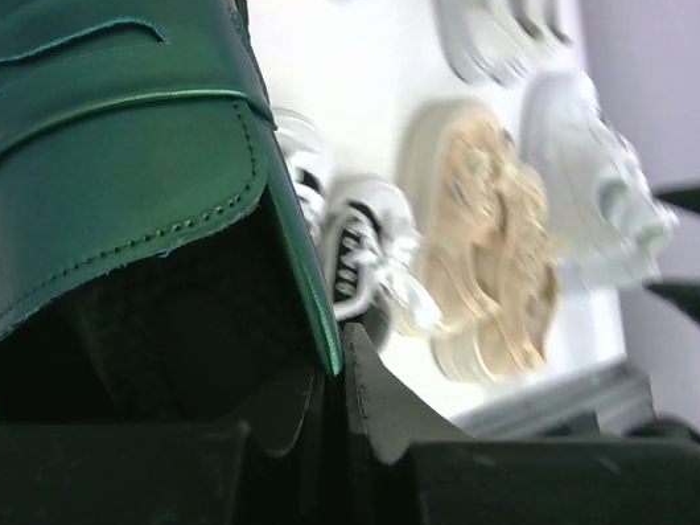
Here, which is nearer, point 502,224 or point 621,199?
point 502,224

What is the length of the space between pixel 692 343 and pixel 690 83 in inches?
15.27

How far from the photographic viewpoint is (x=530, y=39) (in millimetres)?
534

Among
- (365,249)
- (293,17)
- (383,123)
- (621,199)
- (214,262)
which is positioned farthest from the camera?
(621,199)

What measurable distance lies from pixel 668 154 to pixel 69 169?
906 mm

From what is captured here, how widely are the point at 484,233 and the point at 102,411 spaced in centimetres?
37.9

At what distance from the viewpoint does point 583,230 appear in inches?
22.59

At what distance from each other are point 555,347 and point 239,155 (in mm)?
633

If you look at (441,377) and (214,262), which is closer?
(214,262)

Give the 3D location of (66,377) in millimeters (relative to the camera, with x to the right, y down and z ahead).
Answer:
(-73, 30, 129)

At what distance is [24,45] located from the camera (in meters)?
0.102

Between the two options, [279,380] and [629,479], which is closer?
[629,479]

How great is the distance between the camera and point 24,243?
0.092 metres

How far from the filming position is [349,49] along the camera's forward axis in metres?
0.471

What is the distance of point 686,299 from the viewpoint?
1.343 ft

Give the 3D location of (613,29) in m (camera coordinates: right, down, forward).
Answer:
(0.432, -0.381, 0.858)

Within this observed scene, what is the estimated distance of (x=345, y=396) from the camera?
0.308 ft

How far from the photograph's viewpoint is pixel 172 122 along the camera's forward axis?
0.325 ft

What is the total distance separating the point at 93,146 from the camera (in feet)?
0.309

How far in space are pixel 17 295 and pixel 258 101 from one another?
61mm

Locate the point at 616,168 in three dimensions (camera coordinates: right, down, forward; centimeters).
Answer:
(29.8, -10.5, 58.6)

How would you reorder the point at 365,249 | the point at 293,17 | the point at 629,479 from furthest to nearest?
the point at 293,17, the point at 365,249, the point at 629,479

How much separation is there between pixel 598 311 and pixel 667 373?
0.184m
